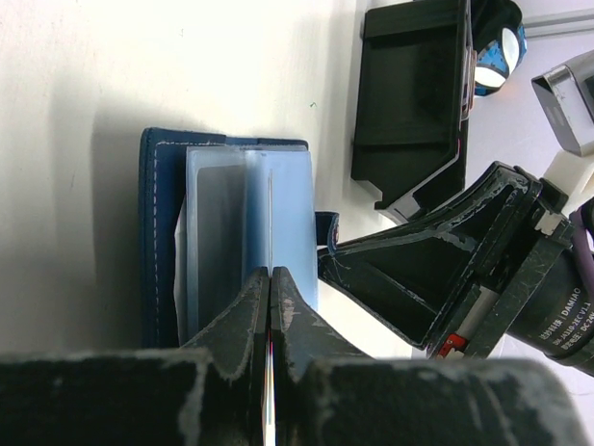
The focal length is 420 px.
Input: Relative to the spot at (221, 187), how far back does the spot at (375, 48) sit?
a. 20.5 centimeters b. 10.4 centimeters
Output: a.
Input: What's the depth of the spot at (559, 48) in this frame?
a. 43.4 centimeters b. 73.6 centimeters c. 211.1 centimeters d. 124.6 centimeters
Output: b.
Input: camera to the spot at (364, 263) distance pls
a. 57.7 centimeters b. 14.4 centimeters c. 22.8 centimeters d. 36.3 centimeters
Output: c.
